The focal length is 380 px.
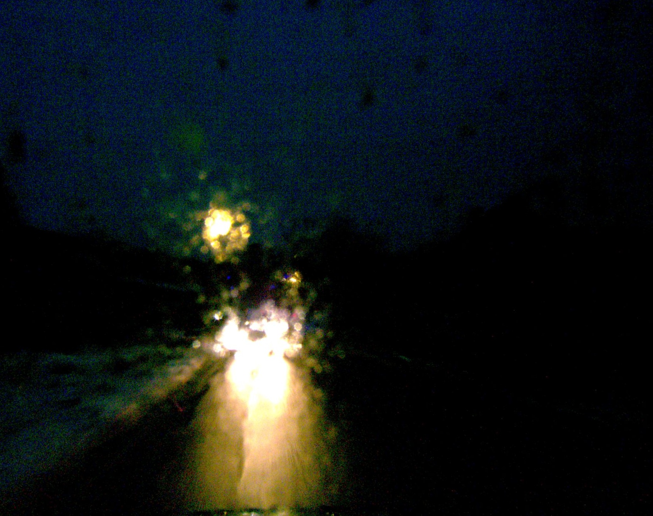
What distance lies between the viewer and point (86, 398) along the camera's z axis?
690 centimetres

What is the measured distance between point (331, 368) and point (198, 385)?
206 inches

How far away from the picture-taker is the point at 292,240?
35.2 m

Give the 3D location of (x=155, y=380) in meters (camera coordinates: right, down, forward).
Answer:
(-4.20, 2.99, 8.60)

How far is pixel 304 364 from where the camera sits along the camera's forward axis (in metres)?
13.1

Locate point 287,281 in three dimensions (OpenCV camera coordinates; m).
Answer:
(-3.32, 1.96, 33.11)

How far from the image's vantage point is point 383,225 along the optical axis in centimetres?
3294

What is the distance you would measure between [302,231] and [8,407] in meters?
28.5

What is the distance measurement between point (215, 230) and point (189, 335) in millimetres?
8339

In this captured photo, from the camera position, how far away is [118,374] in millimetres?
9802

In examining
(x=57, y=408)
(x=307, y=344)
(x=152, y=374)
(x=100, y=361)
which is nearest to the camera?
(x=57, y=408)

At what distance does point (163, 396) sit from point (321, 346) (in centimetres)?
1482

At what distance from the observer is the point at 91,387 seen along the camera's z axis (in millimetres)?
8180

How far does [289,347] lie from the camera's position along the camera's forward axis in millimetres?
19828

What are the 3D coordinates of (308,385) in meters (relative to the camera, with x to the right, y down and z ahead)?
(-0.39, 3.08, 8.98)

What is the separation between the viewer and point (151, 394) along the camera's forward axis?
23.5 ft

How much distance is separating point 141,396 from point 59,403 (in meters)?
1.77

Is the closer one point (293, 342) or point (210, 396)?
point (210, 396)

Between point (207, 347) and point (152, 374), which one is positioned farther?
point (207, 347)

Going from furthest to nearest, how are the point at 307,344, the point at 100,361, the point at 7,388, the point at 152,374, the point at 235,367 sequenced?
the point at 307,344 → the point at 100,361 → the point at 235,367 → the point at 152,374 → the point at 7,388

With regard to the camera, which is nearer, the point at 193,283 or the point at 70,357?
the point at 70,357

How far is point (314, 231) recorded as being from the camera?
34620 millimetres

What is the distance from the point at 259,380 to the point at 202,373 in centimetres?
200
